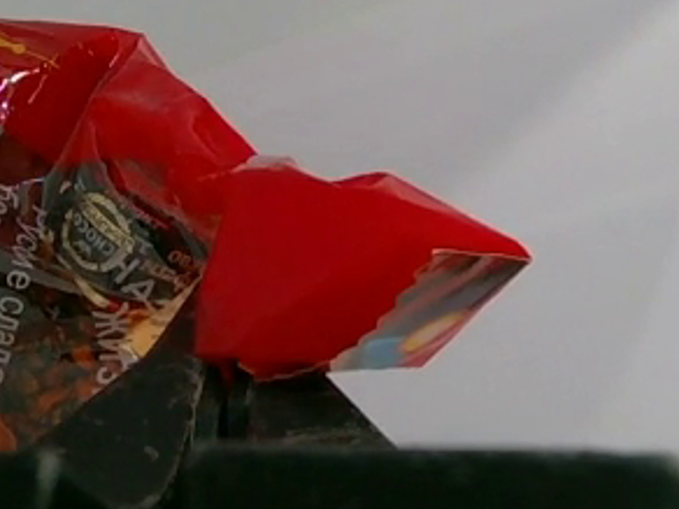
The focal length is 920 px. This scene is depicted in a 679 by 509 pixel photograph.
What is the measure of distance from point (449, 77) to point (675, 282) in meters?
0.279

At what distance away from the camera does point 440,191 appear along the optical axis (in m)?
0.876

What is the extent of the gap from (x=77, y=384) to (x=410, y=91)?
76.1cm

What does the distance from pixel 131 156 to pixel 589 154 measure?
766mm

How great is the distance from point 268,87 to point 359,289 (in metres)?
0.818

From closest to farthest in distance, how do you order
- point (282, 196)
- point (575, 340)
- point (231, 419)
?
point (231, 419) → point (282, 196) → point (575, 340)

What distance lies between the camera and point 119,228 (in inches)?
5.82

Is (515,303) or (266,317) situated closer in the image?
(266,317)

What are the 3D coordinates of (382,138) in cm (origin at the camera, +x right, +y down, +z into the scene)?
(4.1, -11.3, 88.5)

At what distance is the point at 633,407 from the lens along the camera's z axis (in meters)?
0.844

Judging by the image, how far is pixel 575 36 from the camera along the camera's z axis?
86.8 centimetres

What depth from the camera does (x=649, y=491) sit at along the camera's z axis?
34 mm

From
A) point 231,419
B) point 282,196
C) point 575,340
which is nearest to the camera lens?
point 231,419

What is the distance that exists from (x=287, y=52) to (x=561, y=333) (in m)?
0.376

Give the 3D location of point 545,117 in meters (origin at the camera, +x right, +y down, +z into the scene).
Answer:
(0.193, -0.130, 0.867)

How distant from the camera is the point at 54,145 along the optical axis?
0.158m

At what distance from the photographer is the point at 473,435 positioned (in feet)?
2.824

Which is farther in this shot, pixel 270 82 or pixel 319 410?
pixel 270 82

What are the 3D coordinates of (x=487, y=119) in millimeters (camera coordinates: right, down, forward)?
(140, -129, 874)

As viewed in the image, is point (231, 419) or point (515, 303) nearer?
point (231, 419)

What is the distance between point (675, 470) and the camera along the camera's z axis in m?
0.036

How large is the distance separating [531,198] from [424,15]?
20.5cm

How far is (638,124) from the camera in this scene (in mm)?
858
